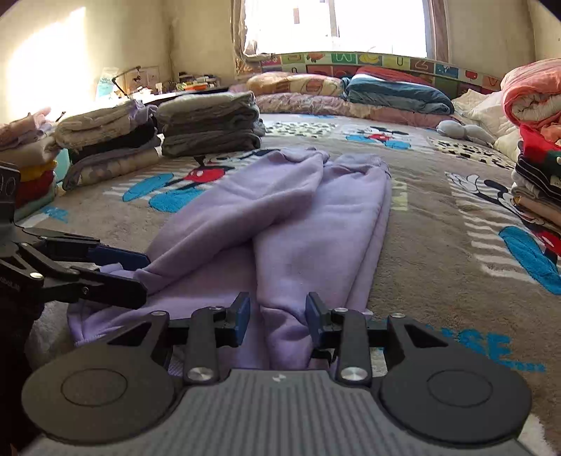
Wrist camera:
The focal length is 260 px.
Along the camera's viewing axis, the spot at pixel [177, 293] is 17.8 centimeters out.
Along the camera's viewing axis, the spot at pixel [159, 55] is 167.4 centimeters out.
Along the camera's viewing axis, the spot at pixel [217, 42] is 173.5 centimeters out.
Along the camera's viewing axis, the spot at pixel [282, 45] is 158.3 centimeters out.
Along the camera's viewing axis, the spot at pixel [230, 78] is 184.7 centimeters out.
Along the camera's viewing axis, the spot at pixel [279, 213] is 21.3 centimeters out.
